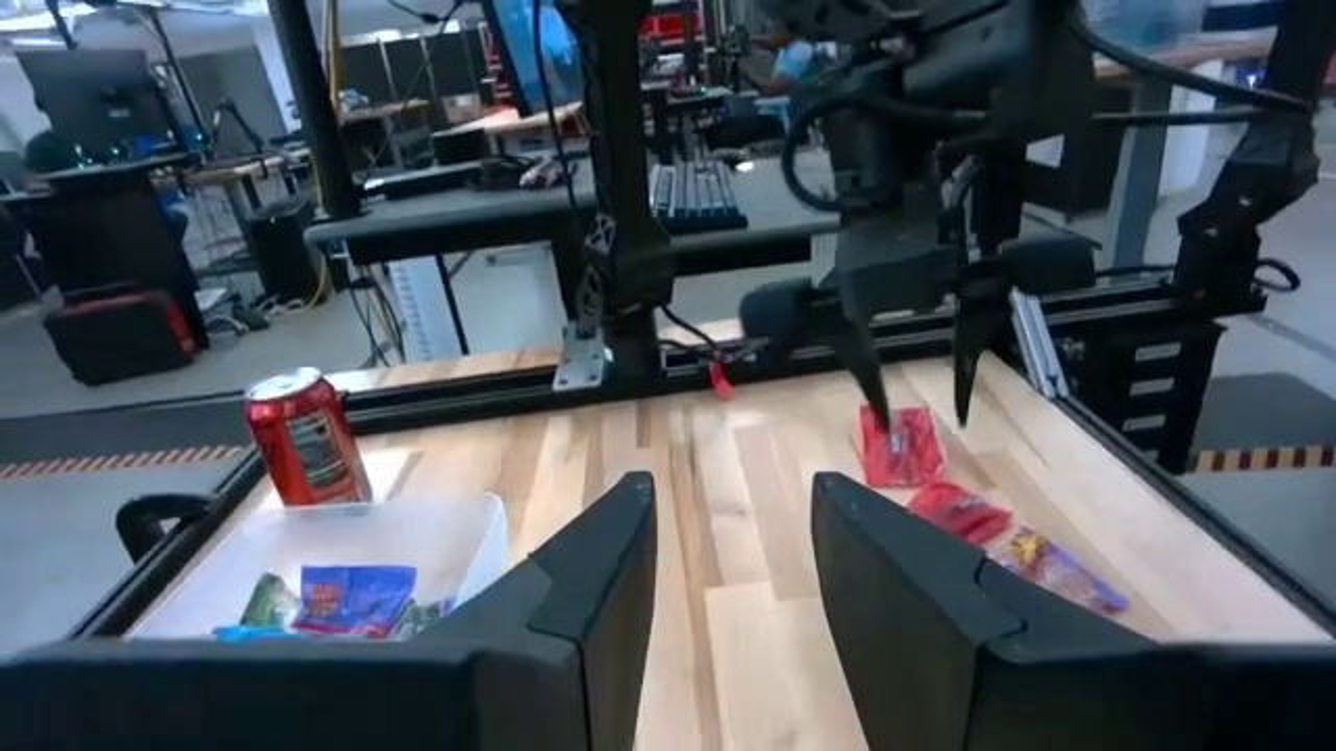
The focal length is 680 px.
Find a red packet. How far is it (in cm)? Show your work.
Pixel: (902, 455)
Endpoints: (863, 446), (940, 446)
Apparent size = 940 - 863 = 77 px
Actual size ≈ 6.0 cm
Depth = focal length · actual size / apparent size = 680 · 6.0 / 77 = 53.0 cm
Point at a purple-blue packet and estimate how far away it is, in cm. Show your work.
Pixel: (355, 595)
Endpoints: (303, 601), (408, 601)
Apparent size = 408 - 303 = 105 px
Actual size ≈ 6.6 cm
Depth = focal length · actual size / apparent size = 680 · 6.6 / 105 = 42.7 cm
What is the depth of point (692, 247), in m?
0.971
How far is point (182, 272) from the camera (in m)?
3.668
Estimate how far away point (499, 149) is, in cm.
126.3
